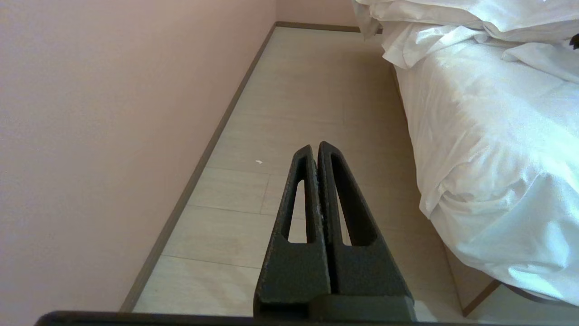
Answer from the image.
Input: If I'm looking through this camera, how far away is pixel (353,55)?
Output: 184.1 centimetres
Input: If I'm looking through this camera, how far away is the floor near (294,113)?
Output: 138.0 centimetres
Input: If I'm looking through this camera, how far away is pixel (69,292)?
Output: 55.2 centimetres
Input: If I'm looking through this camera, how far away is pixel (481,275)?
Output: 70.2 centimetres
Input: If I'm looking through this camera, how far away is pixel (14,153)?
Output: 41.4 centimetres
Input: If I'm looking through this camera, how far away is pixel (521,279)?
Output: 51.0 centimetres
